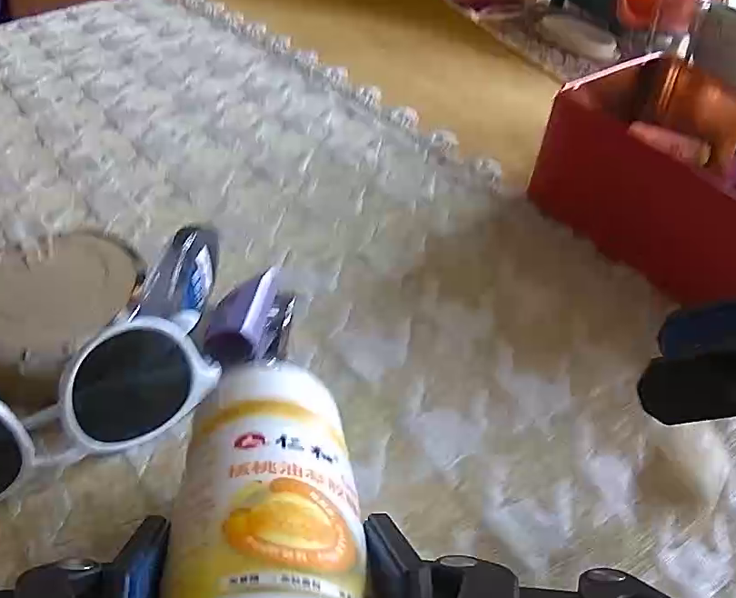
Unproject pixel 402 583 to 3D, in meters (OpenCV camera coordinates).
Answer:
(0.007, 0.048, 0.109)

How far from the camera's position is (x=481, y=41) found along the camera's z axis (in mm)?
538

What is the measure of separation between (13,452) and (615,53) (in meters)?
0.62

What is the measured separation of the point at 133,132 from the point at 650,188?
27.8cm

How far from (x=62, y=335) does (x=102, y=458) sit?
0.04m

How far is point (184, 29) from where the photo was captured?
1.641 feet

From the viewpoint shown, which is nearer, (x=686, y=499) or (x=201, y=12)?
(x=686, y=499)

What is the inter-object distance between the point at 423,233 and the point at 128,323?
163mm

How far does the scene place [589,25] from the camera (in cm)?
63.3

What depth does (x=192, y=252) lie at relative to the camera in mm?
239

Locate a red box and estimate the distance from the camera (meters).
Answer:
[682, 198], 0.292 meters

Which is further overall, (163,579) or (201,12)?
(201,12)

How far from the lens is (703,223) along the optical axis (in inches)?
11.40

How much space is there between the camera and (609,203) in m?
0.32

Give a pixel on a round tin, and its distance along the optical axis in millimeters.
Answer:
[45,297], 226 millimeters

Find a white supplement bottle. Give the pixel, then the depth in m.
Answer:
(264, 506), 0.119 m

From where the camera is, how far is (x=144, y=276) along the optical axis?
23.7 cm

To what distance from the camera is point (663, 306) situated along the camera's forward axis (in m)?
0.31

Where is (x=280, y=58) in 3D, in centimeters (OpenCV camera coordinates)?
(-5.8, -17.3, 46.5)

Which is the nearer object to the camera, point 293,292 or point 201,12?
point 293,292
